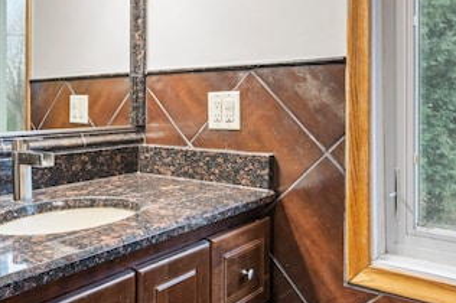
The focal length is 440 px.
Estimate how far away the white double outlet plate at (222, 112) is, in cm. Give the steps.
Endpoints: (224, 90), (224, 130)
True size: about 13.2 cm
Size in pixels = 130 - 90 = 40 px
Depth = focal length * true size / size in pixels = 440 * 13.2 / 40 = 145.2 cm
